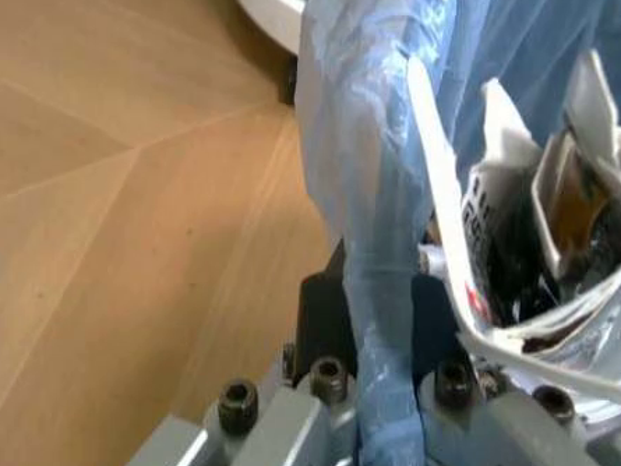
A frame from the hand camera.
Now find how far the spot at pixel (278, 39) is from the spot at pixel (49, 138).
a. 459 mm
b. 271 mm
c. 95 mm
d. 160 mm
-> b. 271 mm
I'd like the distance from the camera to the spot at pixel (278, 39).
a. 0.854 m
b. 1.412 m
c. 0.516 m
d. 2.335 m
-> c. 0.516 m
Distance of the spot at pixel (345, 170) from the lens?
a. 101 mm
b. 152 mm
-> a. 101 mm
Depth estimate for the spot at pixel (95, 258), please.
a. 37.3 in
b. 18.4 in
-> b. 18.4 in
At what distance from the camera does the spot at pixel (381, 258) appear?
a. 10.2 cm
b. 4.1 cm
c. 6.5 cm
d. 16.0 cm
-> a. 10.2 cm
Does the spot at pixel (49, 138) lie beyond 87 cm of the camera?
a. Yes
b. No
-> b. No
